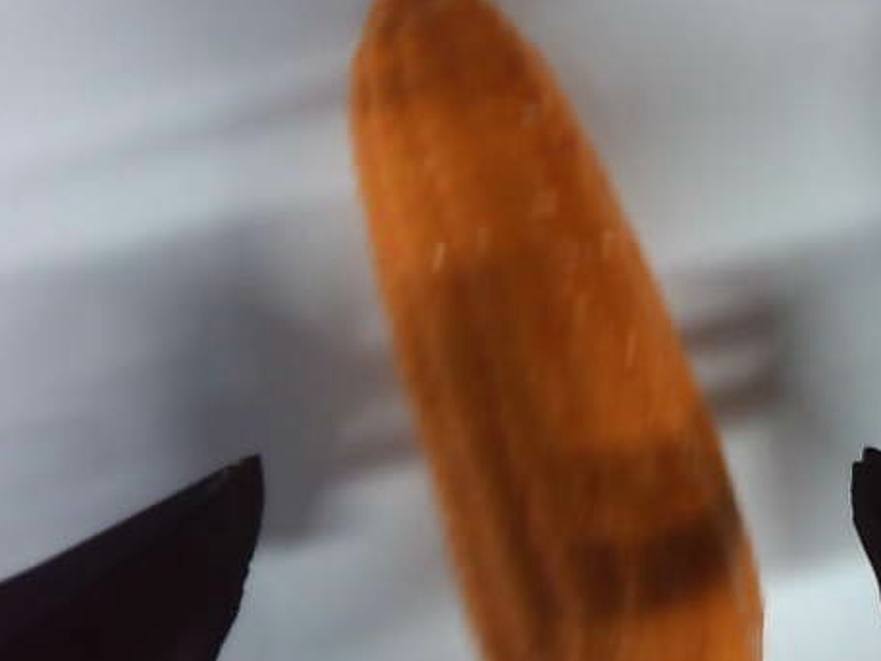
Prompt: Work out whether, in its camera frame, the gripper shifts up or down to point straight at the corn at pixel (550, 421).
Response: up

